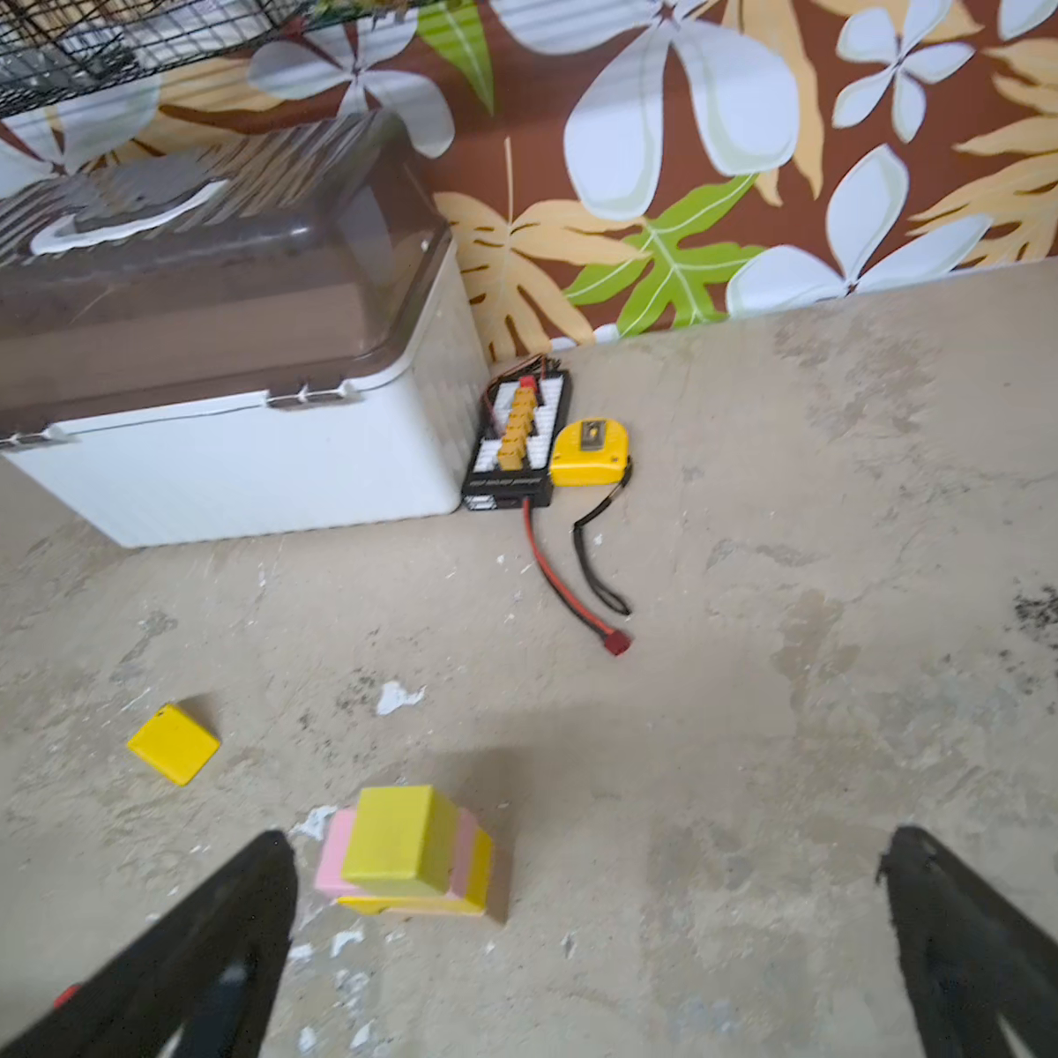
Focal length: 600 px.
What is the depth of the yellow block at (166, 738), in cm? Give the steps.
True size: about 4.2 cm
Edge pixels: (146, 722), (202, 767)
Apparent size = sqrt((202 - 146)^2 + (767 - 722)^2) = 72 px
Depth = focal length * true size / apparent size = 600 * 4.2 / 72 = 35.0 cm
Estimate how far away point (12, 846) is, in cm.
36.3
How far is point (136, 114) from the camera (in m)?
0.469
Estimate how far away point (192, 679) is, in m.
0.415
